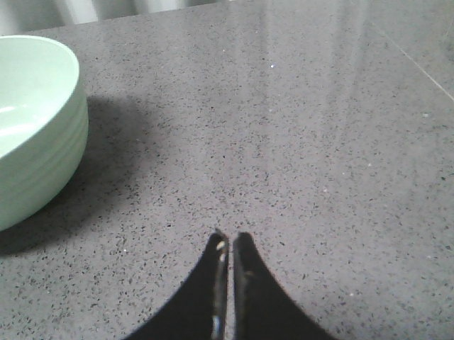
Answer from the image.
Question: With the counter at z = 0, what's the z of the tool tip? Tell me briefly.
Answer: The drop is 12.0 cm.

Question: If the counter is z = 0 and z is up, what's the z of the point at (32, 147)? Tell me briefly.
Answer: It's 8.9 cm up.

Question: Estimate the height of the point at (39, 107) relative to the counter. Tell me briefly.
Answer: It's 3.5 cm up.

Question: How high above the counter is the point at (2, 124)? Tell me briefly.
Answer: It's 2.8 cm up.

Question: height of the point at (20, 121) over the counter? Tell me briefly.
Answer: Its height is 2.6 cm.

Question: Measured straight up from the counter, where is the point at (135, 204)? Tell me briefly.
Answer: Its height is 0.0 cm.

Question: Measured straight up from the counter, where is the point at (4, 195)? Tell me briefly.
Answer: It's 6.5 cm up.

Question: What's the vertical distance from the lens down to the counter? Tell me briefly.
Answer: It's 22.6 cm up.

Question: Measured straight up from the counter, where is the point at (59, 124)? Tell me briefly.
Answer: Its height is 8.9 cm.

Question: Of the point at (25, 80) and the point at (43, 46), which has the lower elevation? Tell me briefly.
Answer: It's the point at (25, 80).

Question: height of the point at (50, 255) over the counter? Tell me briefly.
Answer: Its height is 0.0 cm.

